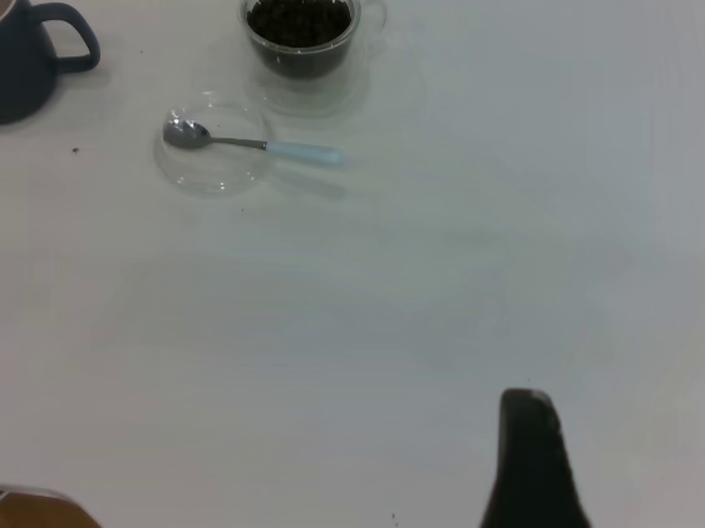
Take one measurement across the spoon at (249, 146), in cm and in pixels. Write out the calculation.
Physical size ≈ 13.1 cm
Edge pixels: (164, 128), (338, 165)
Size in the image = √((338 - 164)² + (165 - 128)²) = 178 px
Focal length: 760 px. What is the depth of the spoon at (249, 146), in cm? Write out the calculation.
Distance from the camera = focal length · physical size / size in the image = 760 · 13.1 / 178 = 55.9 cm
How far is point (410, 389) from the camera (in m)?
0.48
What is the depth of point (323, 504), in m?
0.44
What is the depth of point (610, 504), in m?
0.45
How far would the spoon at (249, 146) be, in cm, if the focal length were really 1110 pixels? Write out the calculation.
Distance from the camera = focal length · physical size / size in the image = 1110 · 13.1 / 178 = 81.7 cm
